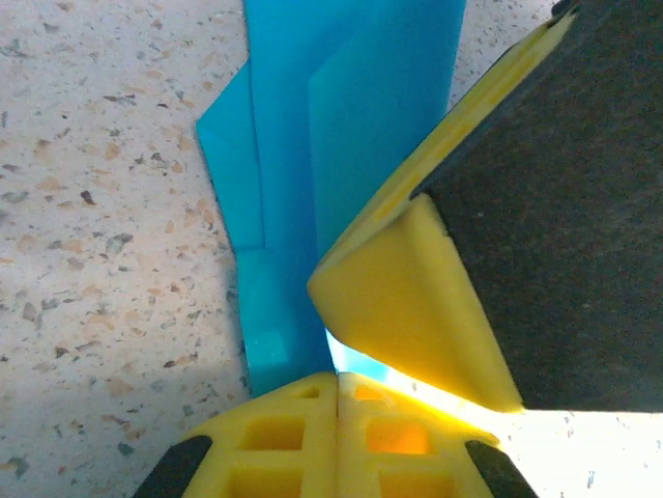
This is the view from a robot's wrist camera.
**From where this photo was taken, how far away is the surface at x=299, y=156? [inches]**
4.3 inches

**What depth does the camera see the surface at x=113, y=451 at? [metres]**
0.078 metres

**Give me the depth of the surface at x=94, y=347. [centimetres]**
8.1 centimetres

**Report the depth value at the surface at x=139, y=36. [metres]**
0.102 metres

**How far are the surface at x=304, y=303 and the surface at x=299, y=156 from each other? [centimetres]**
3.9 centimetres

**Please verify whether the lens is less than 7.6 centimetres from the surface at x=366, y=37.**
no

